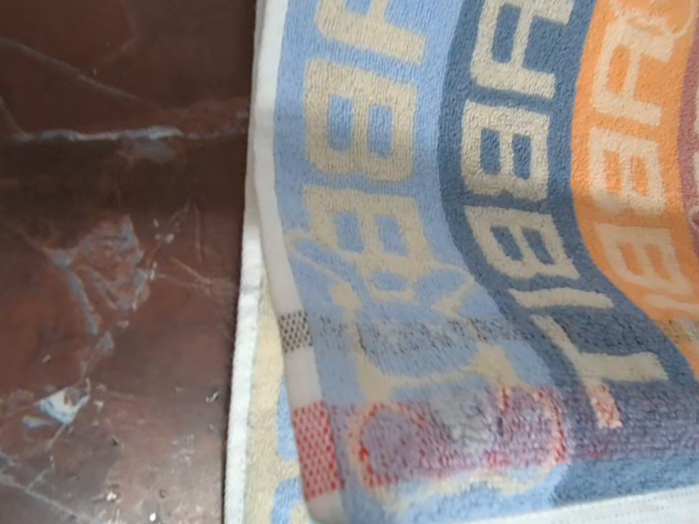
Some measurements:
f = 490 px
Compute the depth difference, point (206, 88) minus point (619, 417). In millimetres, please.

33 millimetres.

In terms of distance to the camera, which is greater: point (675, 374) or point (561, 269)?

Point (561, 269).

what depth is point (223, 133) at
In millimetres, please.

159 millimetres.

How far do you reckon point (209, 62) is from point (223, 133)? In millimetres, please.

20 millimetres.

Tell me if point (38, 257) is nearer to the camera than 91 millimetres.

Nope.

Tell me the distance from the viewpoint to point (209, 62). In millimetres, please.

155 millimetres.

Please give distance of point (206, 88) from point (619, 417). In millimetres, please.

147 millimetres.

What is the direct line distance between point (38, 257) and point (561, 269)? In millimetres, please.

166 millimetres.

